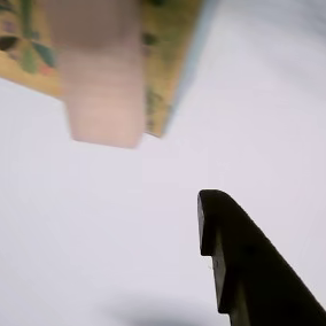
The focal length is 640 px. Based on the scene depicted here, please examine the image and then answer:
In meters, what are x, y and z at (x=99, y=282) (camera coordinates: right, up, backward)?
(-0.041, -0.077, -0.398)

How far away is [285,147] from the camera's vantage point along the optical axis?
0.877 ft

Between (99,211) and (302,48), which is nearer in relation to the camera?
(302,48)

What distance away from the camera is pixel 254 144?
0.894ft

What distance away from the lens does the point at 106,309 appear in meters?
0.421

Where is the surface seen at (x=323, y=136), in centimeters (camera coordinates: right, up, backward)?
(6.6, 1.1, -25.5)

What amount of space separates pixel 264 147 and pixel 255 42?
2.03 inches

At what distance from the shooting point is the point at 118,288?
39.3 cm

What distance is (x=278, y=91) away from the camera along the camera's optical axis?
0.251m

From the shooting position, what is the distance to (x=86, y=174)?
325mm

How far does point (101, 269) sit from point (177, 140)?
0.131 m

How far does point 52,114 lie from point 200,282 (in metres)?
0.128

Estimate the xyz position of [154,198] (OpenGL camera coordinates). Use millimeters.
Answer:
(-4, -18, -319)

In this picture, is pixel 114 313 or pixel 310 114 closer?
pixel 310 114

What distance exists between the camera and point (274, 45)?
239mm

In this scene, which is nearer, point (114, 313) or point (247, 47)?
point (247, 47)

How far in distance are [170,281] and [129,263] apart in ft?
0.087

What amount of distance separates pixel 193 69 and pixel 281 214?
8.3 cm

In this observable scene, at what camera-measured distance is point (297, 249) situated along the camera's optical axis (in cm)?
30.5

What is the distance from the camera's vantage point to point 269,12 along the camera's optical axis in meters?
0.231

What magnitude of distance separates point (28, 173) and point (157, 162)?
0.282 feet
